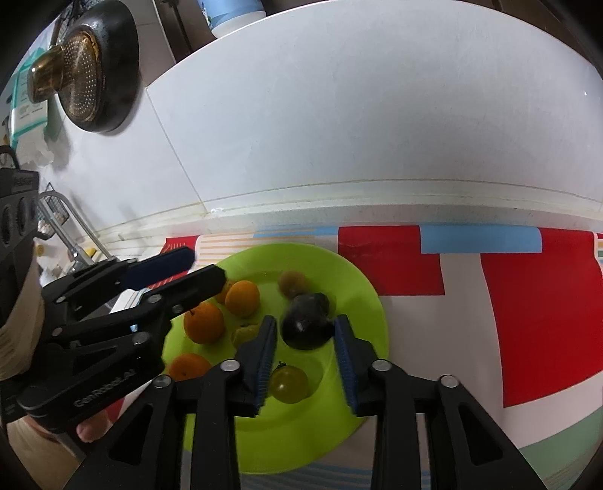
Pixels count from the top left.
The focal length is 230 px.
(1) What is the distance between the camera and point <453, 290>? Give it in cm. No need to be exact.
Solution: 17 cm
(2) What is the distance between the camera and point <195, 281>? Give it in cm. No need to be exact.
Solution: 12 cm
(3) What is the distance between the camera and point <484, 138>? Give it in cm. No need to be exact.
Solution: 14 cm
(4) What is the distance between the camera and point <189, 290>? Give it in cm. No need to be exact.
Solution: 11 cm
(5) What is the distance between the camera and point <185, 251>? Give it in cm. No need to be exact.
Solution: 15 cm
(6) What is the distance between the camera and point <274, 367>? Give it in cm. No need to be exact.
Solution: 17 cm
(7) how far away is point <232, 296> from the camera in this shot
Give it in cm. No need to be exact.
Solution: 20 cm
